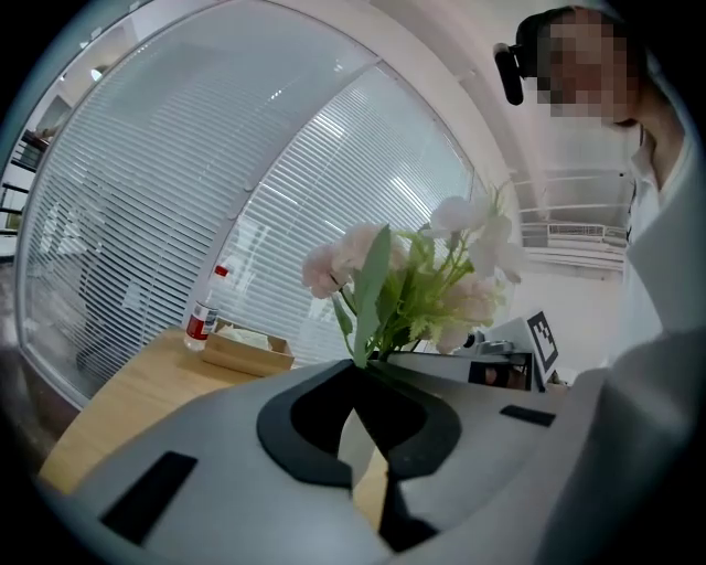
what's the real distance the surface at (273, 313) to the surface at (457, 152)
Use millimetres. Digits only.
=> 1491
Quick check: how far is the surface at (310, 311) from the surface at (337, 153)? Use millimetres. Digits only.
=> 591
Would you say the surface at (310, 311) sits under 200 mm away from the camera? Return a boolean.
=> false
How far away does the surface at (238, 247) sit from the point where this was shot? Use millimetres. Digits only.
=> 432
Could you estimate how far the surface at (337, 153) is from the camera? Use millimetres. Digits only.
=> 536
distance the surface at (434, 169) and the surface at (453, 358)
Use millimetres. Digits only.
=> 1051
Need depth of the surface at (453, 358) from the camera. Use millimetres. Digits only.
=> 96
